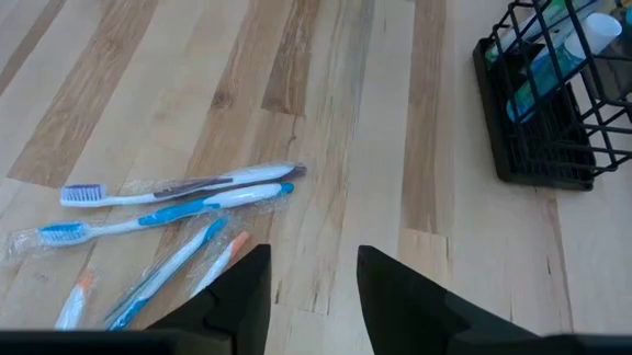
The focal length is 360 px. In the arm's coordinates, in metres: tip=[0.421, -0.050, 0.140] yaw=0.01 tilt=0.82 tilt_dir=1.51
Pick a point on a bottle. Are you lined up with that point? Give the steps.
Bottle: at (601, 25)
Spot straight below the gripper: (279, 322)
Gap right in the picture ≈ 0.219 m
Gap up in the picture ≈ 0.190 m
Picture right, in the arm's axes = (cos(yaw), sin(yaw)) = (cos(0.01), sin(0.01)) = (1.000, 0.010)
Picture up, in the arm's axes = (-sin(yaw), cos(yaw)) = (-0.010, 1.000)
Move = gap right × picture right + gap up × picture up = 0.219 × (1.000, 0.010) + 0.190 × (-0.010, 1.000) = (0.217, 0.192) m
Goal = tip + move = (0.421, -0.050) + (0.217, 0.192) = (0.638, 0.142) m
Distance to move = √(0.217² + 0.192²) = 0.290 m
Lined up (within 0.02 m)? 0.290 ≥ 0.02, so no
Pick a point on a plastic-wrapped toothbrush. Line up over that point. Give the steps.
Plastic-wrapped toothbrush: at (125, 311)
Spot straight below the gripper: (279, 322)
Gap right in the picture ≈ -0.103 m
Gap up in the picture ≈ 0.005 m
Picture right, in the arm's axes = (cos(yaw), sin(yaw)) = (cos(0.01), sin(0.01)) = (1.000, 0.010)
Picture up, in the arm's axes = (-sin(yaw), cos(yaw)) = (-0.010, 1.000)
Move = gap right × picture right + gap up × picture up = -0.103 × (1.000, 0.010) + 0.005 × (-0.010, 1.000) = (-0.103, 0.004) m
Goal = tip + move = (0.421, -0.050) + (-0.103, 0.004) = (0.318, -0.046) m
Distance to move = √((-0.103)² + 0.004²) = 0.103 m
Lined up already (within 0.02 m)? 0.103 ≥ 0.02, so no
